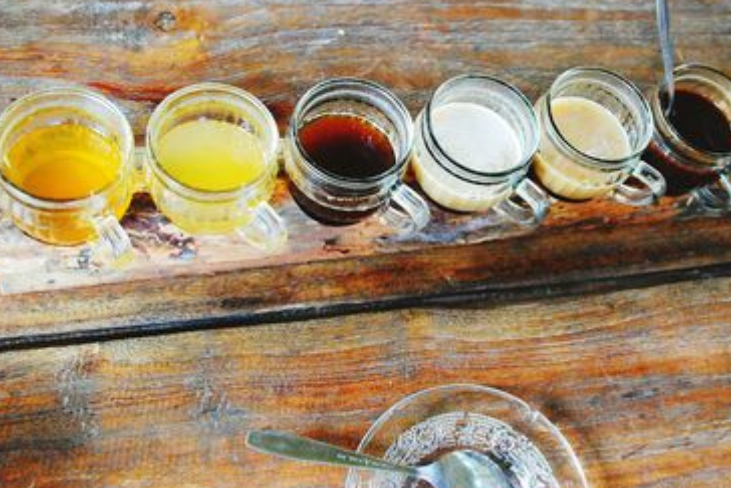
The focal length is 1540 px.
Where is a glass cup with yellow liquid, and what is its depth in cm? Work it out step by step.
Pixel: (65, 169)
Endpoints: (29, 95), (111, 264)
Size in pixels = √((111 - 29)² + (264 - 95)²) = 188 px
Physical size ≈ 9.2 cm
Distance = focal length × physical size / size in pixels = 1540 × 9.2 / 188 = 75.4 cm
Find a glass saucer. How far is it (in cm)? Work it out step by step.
Pixel: (468, 430)
Endpoints: (360, 444), (573, 452)
Size in pixels = √((573 - 360)² + (452 - 444)²) = 213 px
Physical size ≈ 10.8 cm
Distance = focal length × physical size / size in pixels = 1540 × 10.8 / 213 = 78.1 cm
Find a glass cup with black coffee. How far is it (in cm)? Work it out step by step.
Pixel: (352, 155)
Endpoints: (318, 85), (398, 229)
Size in pixels = √((398 - 318)² + (229 - 85)²) = 165 px
Physical size ≈ 8.5 cm
Distance = focal length × physical size / size in pixels = 1540 × 8.5 / 165 = 79.3 cm
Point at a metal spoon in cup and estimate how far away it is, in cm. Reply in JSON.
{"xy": [665, 45], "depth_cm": 85.1}
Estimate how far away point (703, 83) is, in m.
0.855
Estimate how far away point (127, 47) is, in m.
0.843
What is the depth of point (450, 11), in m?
0.893
